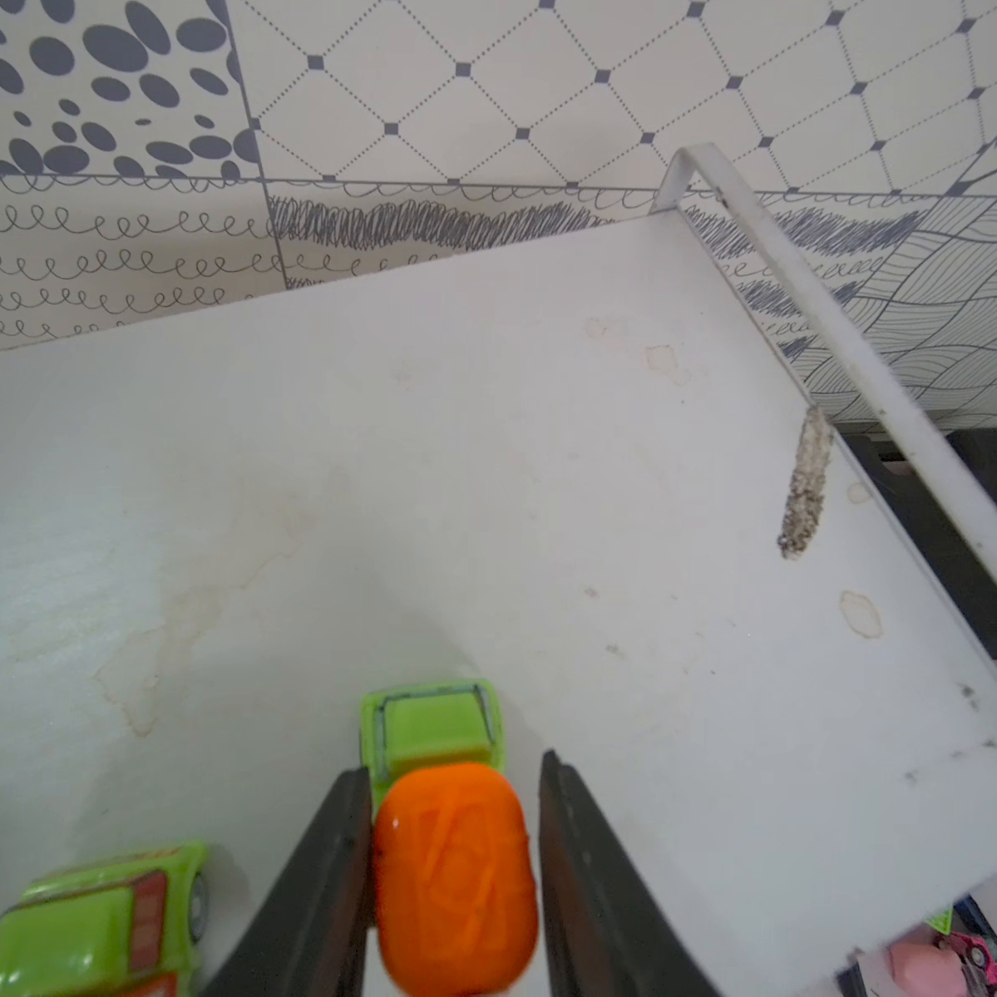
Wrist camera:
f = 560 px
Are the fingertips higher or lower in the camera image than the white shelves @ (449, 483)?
lower

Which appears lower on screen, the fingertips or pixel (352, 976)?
pixel (352, 976)

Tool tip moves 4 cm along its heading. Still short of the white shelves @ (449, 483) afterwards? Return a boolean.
true

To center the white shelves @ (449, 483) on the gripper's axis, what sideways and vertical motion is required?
left: 0.2 cm; up: 1.9 cm

